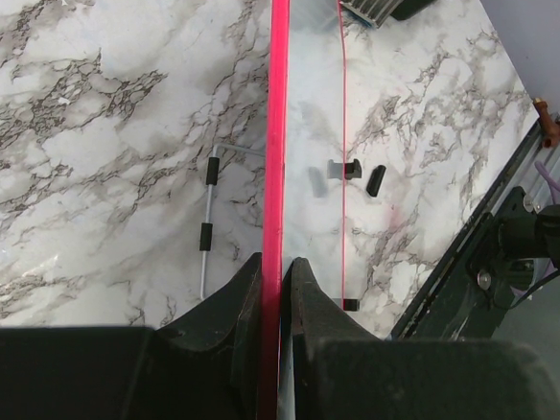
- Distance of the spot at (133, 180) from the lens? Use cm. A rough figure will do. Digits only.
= 33
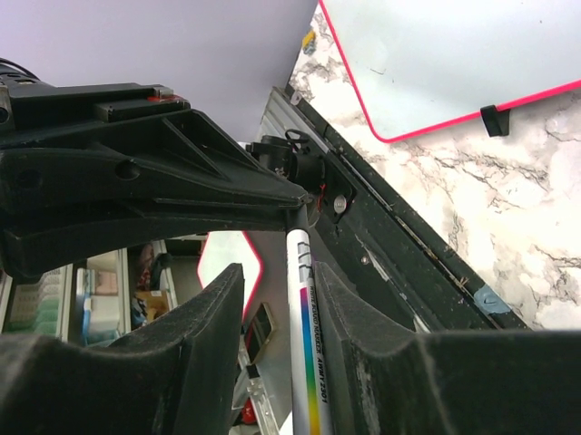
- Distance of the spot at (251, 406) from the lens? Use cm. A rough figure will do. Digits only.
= 87
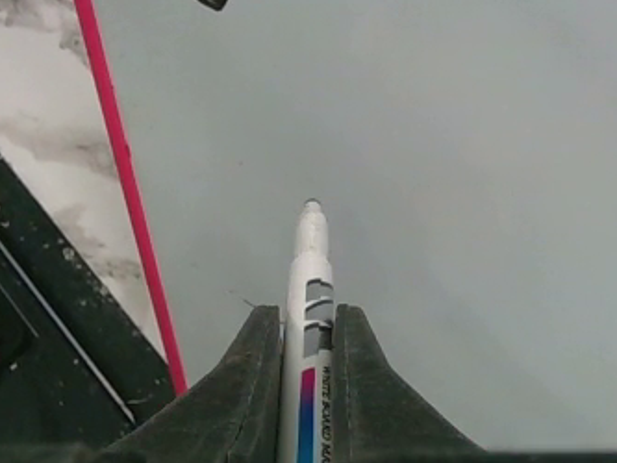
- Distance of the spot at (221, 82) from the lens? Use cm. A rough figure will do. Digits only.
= 23
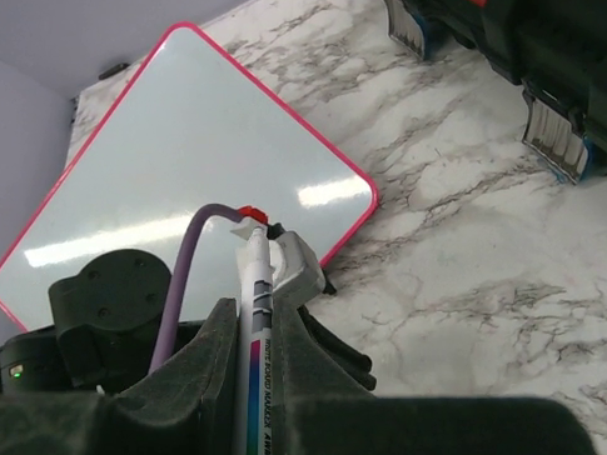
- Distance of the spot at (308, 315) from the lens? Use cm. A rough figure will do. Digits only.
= 36
